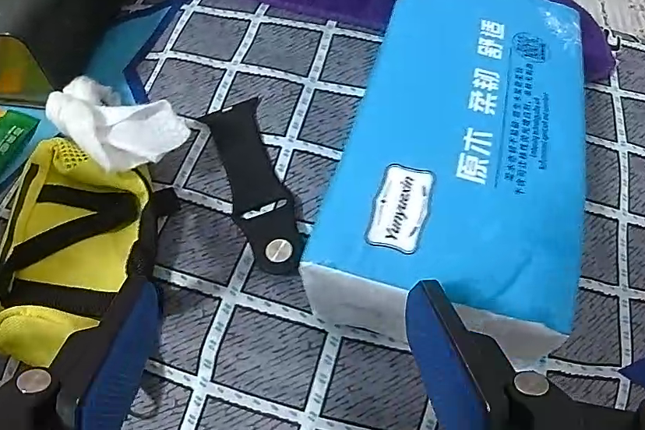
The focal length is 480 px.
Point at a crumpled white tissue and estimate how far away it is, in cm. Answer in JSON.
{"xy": [114, 120], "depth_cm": 21.2}
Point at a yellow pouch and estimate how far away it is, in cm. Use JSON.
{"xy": [59, 242], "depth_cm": 18.4}
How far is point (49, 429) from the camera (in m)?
0.065
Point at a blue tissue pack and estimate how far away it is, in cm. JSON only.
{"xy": [457, 164], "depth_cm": 14.4}
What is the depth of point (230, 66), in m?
0.253
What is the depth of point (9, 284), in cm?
17.3
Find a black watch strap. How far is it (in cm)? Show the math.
Location: (255, 179)
Edges: (231, 200), (282, 181)
Apparent size = sqrt((282 - 231)^2 + (200 - 181)^2) = 54 px
Physical size ≈ 2.4 cm
Distance from the camera = focal length * physical size / apparent size = 480 * 2.4 / 54 = 21.3 cm
